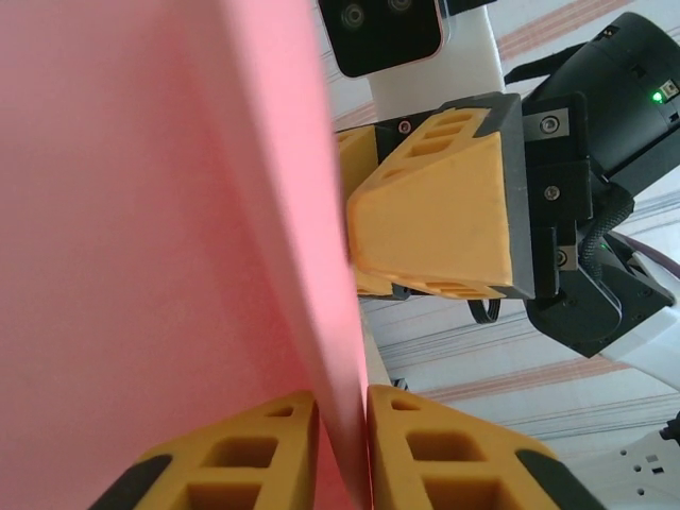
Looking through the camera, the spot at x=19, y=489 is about 13 centimeters away.
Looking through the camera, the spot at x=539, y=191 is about 14 centimeters away.
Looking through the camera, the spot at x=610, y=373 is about 65 centimeters away.
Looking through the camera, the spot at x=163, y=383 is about 12 centimeters away.
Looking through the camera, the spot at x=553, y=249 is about 14 centimeters away.
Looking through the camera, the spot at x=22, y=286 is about 12 centimeters away.
